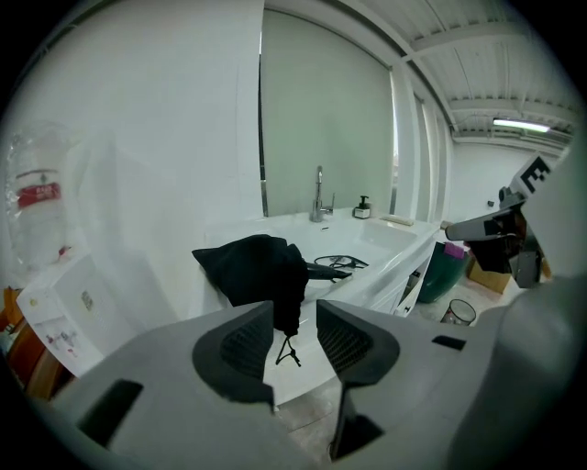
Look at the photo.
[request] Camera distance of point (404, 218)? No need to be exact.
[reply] 71 cm
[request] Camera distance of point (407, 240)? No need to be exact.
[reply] 55 cm
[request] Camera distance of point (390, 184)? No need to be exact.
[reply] 125 cm
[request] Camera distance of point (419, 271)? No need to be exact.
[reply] 60 cm
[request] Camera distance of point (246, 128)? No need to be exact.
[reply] 48 cm
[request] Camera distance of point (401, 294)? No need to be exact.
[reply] 44 cm
